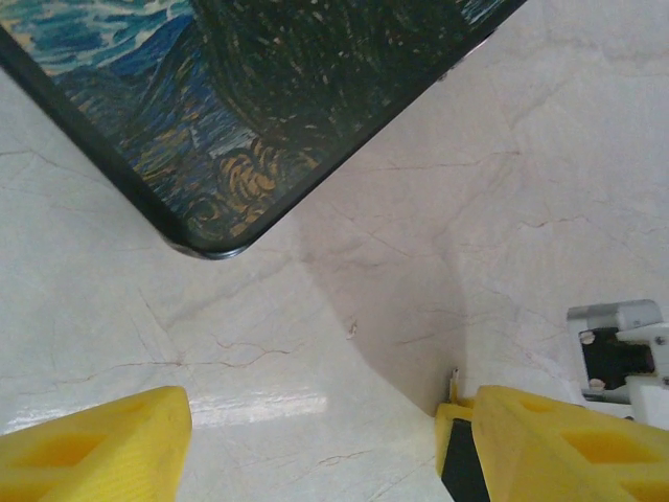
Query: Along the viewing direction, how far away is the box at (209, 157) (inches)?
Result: 3.9 in
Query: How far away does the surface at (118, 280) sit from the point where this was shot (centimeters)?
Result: 17.1 cm
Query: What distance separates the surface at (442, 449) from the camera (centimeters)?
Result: 22.0 cm
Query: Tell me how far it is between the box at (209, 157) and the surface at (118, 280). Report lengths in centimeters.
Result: 9.8 cm
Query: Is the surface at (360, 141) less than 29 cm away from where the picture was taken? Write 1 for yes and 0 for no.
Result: 1
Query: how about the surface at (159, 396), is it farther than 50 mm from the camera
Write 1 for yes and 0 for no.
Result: 1
